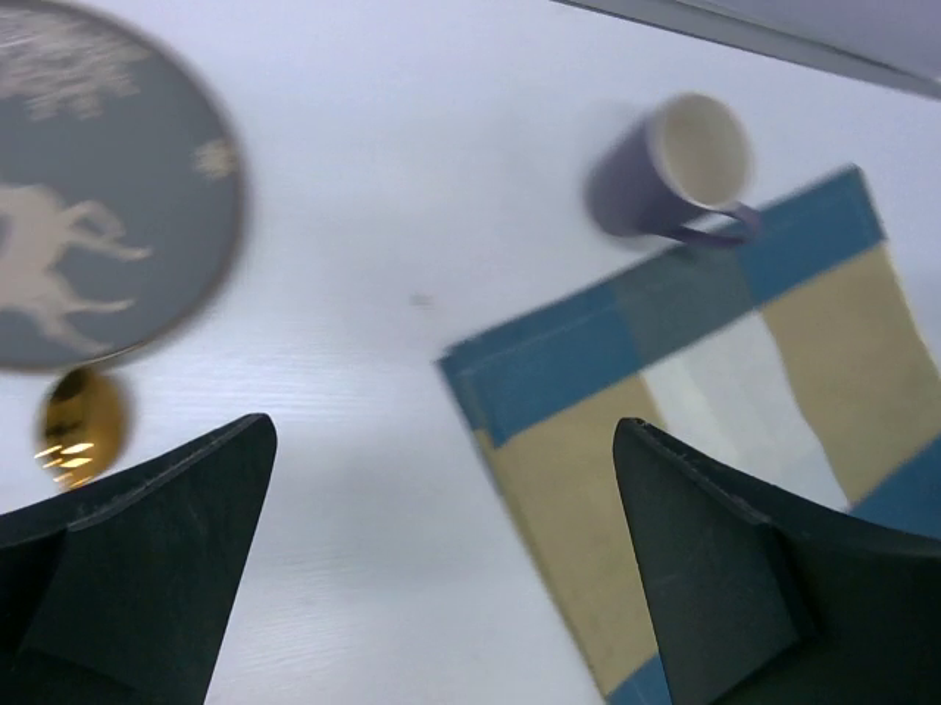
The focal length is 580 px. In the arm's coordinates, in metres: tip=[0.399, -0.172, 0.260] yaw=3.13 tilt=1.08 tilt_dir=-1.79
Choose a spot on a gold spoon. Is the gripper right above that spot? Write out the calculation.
Gold spoon: at (83, 425)
Spot straight below the gripper: (323, 441)
Gap right in the picture: about -0.131 m
Gap up in the picture: about 0.006 m
Picture right, in the arm's axes = (cos(yaw), sin(yaw)) = (cos(3.13), sin(3.13)) = (-1.000, 0.012)
Picture up, in the arm's axes = (-sin(yaw), cos(yaw)) = (-0.012, -1.000)
Move = gap right * picture right + gap up * picture up = -0.131 * (-1.000, 0.012) + 0.006 * (-0.012, -1.000) = (0.131, -0.008) m
Target = tip + move = (0.399, -0.172) + (0.131, -0.008) = (0.530, -0.180) m
Distance to move = sqrt(0.131^2 + (-0.008)^2) = 0.131 m
Lined up (within 0.02 m)? 0.131 >= 0.02, so no
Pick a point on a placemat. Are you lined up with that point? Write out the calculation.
Placemat: at (775, 353)
Spot straight below the gripper: (323, 441)
Gap right in the picture: about 0.381 m
Gap up in the picture: about 0.081 m
Picture right, in the arm's axes = (cos(yaw), sin(yaw)) = (cos(3.13), sin(3.13)) = (-1.000, 0.012)
Picture up, in the arm's axes = (-sin(yaw), cos(yaw)) = (-0.012, -1.000)
Move = gap right * picture right + gap up * picture up = 0.381 * (-1.000, 0.012) + 0.081 * (-0.012, -1.000) = (-0.382, -0.076) m
Target = tip + move = (0.399, -0.172) + (-0.382, -0.076) = (0.017, -0.248) m
Distance to move = sqrt((-0.382)^2 + (-0.076)^2) = 0.389 m
Lined up (within 0.02 m)? 0.389 >= 0.02, so no
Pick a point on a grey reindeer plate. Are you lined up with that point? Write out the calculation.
Grey reindeer plate: at (122, 184)
Spot straight below the gripper: (323, 441)
Gap right in the picture: about -0.126 m
Gap up in the picture: about 0.150 m
Picture right, in the arm's axes = (cos(yaw), sin(yaw)) = (cos(3.13), sin(3.13)) = (-1.000, 0.012)
Picture up, in the arm's axes = (-sin(yaw), cos(yaw)) = (-0.012, -1.000)
Move = gap right * picture right + gap up * picture up = -0.126 * (-1.000, 0.012) + 0.150 * (-0.012, -1.000) = (0.124, -0.152) m
Target = tip + move = (0.399, -0.172) + (0.124, -0.152) = (0.523, -0.324) m
Distance to move = sqrt(0.124^2 + (-0.152)^2) = 0.196 m
Lined up (within 0.02 m)? 0.196 >= 0.02, so no
